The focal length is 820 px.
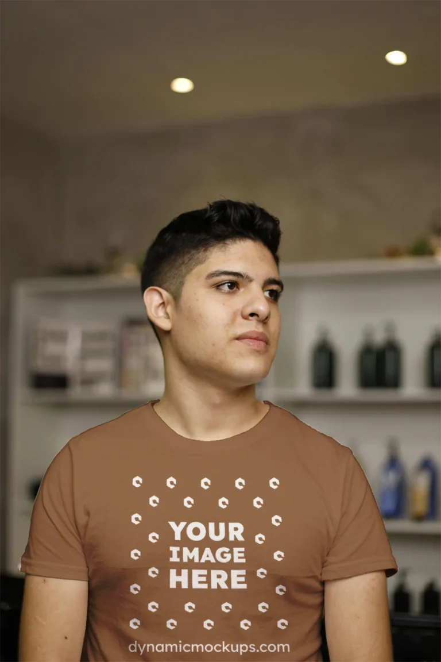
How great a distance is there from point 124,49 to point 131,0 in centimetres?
47

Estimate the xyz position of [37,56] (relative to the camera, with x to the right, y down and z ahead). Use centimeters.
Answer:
(-81, -122, 366)

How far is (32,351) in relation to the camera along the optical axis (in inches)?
168

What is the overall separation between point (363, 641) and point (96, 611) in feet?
1.46

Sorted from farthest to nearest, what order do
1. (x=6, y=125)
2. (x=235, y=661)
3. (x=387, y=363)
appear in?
1. (x=6, y=125)
2. (x=387, y=363)
3. (x=235, y=661)

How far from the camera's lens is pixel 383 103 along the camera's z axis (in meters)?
4.19

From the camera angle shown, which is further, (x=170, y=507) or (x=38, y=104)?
(x=38, y=104)

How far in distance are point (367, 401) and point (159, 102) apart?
186 cm

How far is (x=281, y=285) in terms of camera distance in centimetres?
154

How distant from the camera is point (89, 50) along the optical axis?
3590 mm

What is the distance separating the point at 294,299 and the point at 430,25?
53.7 inches

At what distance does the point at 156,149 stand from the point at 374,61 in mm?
1459

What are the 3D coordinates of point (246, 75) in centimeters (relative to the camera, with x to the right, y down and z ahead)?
(12, -120, 387)

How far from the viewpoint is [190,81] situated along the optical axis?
3.97 metres

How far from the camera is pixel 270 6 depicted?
124 inches

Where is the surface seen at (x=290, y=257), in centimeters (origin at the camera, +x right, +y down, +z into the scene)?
(37, -38, 432)

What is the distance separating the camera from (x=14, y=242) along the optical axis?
4.54 metres

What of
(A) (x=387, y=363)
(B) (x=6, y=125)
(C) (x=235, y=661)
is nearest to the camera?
(C) (x=235, y=661)

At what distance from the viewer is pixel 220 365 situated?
1420 millimetres

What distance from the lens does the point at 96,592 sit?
1.38 metres

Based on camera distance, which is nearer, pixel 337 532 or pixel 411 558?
pixel 337 532

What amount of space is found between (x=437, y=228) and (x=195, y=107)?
142 cm
